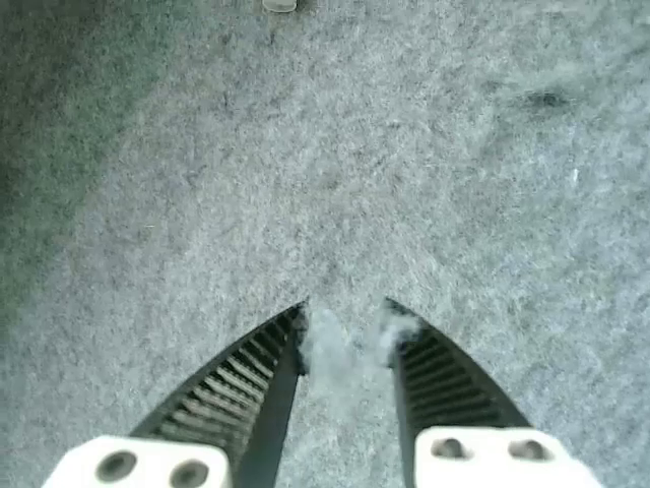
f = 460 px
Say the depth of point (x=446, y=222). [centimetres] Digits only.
22.3
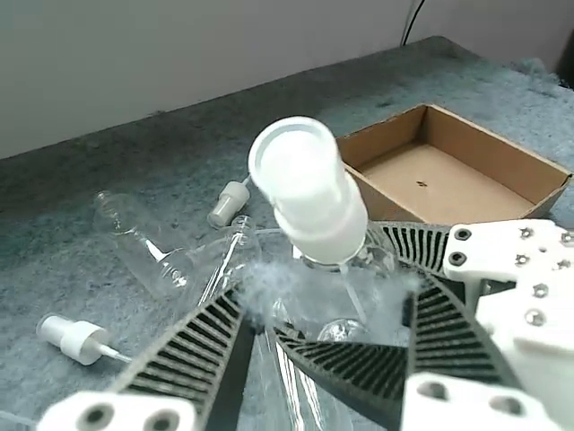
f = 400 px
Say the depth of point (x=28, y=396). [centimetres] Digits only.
24.3
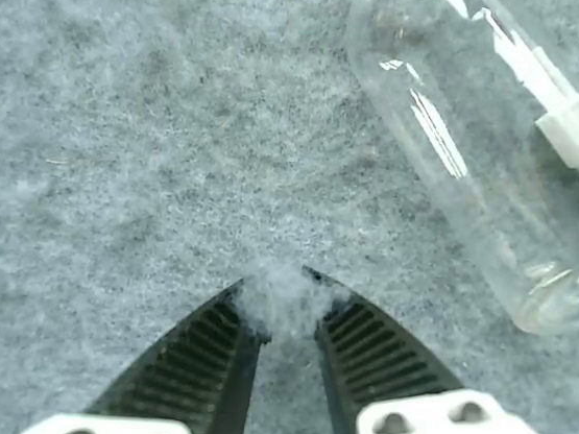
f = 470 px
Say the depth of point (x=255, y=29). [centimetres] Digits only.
14.3
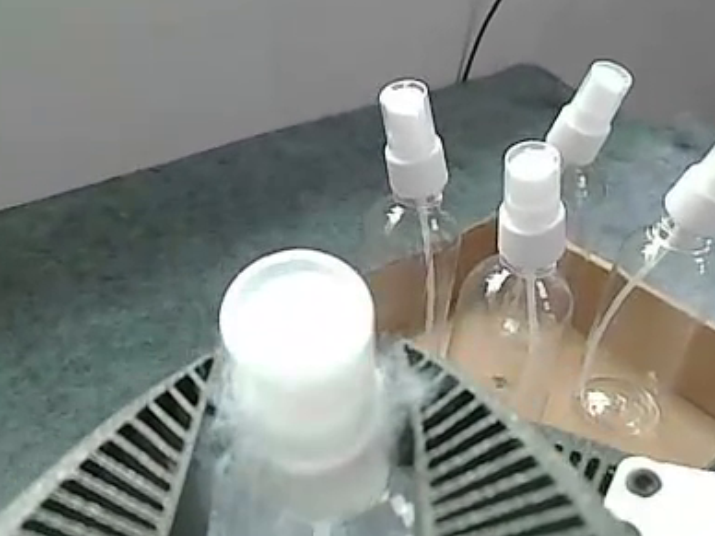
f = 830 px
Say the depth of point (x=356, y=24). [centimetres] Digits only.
60.4
